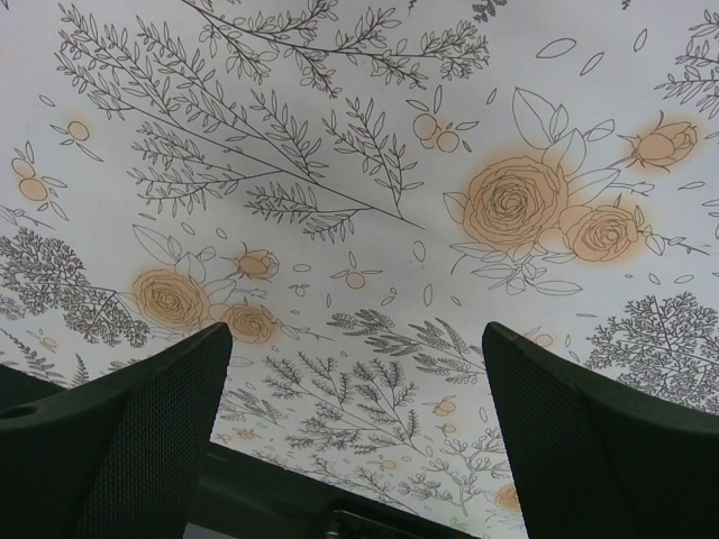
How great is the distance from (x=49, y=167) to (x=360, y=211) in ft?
0.447

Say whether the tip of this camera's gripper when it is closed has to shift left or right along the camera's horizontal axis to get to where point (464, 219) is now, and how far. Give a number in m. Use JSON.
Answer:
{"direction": "right", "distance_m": 0.045}

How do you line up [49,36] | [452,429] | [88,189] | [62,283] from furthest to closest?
[452,429], [62,283], [88,189], [49,36]

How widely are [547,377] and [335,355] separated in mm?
152

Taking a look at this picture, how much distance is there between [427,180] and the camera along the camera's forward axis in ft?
0.579

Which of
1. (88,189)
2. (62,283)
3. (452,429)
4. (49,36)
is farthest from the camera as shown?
(452,429)

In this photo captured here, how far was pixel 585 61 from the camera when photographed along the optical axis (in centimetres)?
14.7

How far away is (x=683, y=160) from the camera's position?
0.162 metres

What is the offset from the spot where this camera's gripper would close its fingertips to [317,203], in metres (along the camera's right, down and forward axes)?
(-0.017, -0.049, 0.038)

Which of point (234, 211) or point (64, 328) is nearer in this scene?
point (234, 211)

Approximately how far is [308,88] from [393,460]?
0.231 metres

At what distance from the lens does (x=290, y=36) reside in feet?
0.498

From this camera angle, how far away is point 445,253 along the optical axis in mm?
195

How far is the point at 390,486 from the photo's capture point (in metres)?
0.304

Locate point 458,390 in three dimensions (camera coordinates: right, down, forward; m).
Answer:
(0.055, 0.064, 0.243)

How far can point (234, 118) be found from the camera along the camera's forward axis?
0.170 meters

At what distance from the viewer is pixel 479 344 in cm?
22.3

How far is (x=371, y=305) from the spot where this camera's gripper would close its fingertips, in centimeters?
6.7

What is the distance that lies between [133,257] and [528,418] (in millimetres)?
190

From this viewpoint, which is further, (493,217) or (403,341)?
(403,341)

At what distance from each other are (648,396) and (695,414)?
0.039ft

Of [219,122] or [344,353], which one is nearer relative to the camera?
[219,122]

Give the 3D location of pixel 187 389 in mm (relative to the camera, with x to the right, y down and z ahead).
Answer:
(-43, 29, 111)

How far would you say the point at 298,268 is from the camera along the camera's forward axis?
207 millimetres

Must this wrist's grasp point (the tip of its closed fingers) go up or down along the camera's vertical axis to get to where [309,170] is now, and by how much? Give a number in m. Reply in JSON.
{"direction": "up", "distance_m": 0.061}

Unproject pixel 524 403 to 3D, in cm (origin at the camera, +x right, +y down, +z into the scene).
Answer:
(4.1, 3.2, 11.0)

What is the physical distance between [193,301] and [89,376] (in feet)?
0.343
